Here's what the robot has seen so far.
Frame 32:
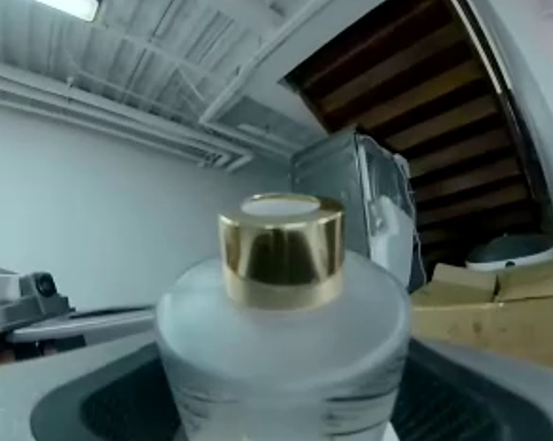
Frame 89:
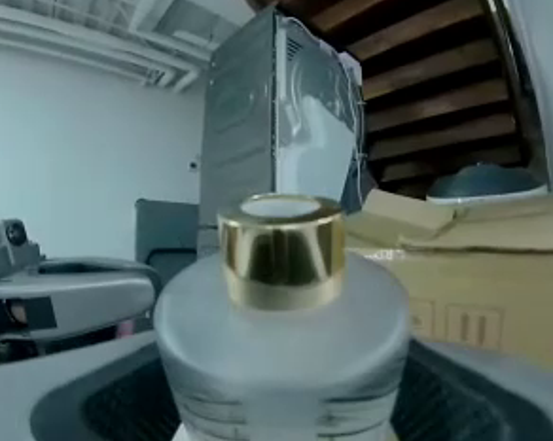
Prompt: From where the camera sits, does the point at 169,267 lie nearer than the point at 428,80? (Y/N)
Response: N.

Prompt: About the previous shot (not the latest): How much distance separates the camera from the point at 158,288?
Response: 2.41 meters.

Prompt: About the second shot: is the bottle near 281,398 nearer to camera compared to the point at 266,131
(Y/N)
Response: Y.

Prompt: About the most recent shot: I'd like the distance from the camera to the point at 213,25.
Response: 2.13 meters.

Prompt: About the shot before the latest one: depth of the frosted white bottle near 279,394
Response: 0.05 meters.

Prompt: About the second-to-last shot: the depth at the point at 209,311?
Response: 0.06 meters.

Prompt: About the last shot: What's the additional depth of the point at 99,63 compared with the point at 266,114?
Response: 1.13 meters.

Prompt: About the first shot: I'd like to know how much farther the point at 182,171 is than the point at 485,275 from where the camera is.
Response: 1.82 meters.

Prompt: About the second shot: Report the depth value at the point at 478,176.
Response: 0.98 meters.

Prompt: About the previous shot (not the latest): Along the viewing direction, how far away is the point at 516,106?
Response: 1.84 meters.

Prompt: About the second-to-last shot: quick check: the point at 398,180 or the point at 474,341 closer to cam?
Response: The point at 474,341.

